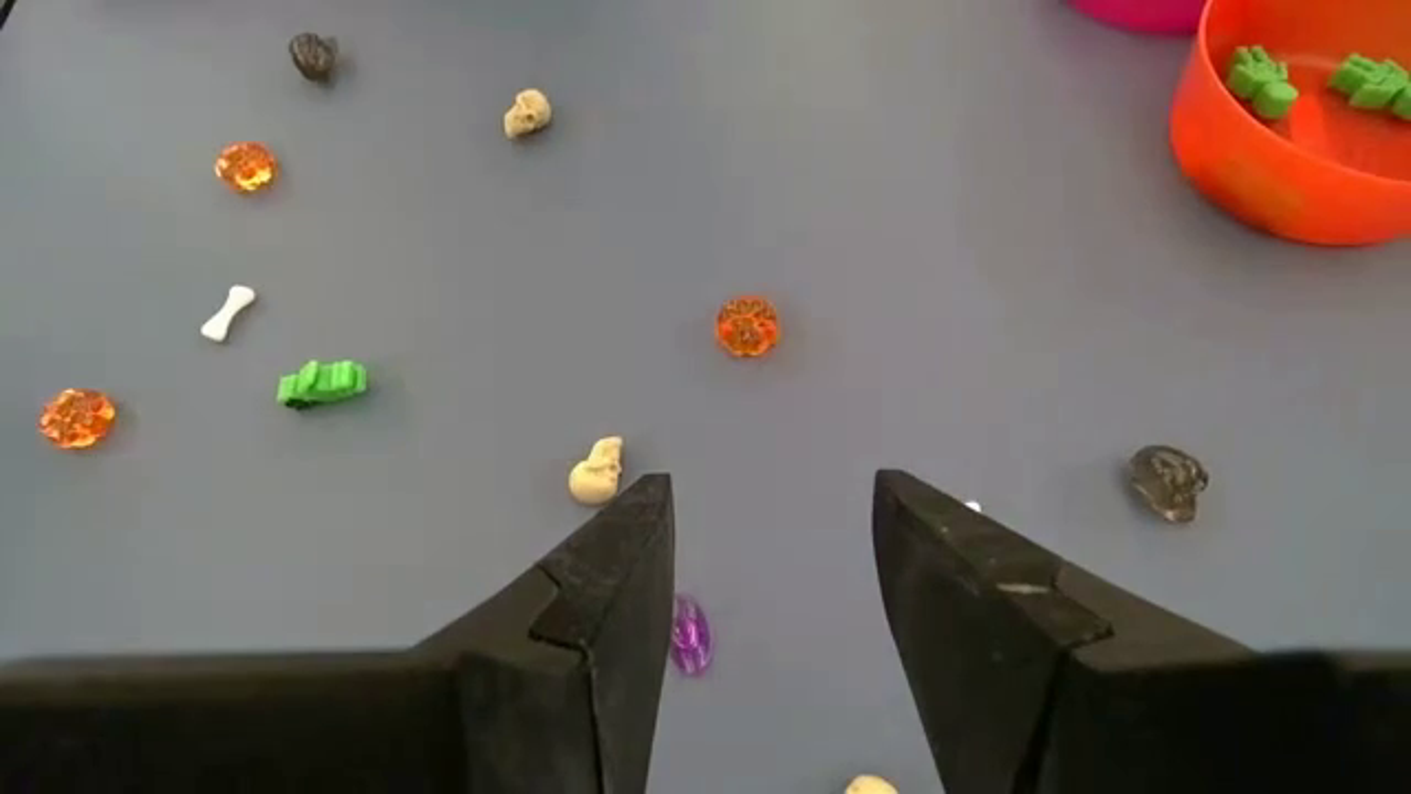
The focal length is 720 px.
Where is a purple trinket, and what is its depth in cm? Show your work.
Pixel: (693, 649)
Opposite edges: (692, 601), (692, 676)
Size in pixels = 676 - 601 = 75 px
Physical size ≈ 2.2 cm
Distance from the camera = focal length * physical size / size in pixels = 720 * 2.2 / 75 = 21.1 cm
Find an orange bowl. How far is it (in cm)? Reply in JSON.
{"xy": [1306, 175], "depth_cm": 23.3}
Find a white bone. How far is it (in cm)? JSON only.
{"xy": [243, 296], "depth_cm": 29.6}
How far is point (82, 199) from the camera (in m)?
0.33
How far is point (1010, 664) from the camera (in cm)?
6.7
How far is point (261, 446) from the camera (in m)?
0.27
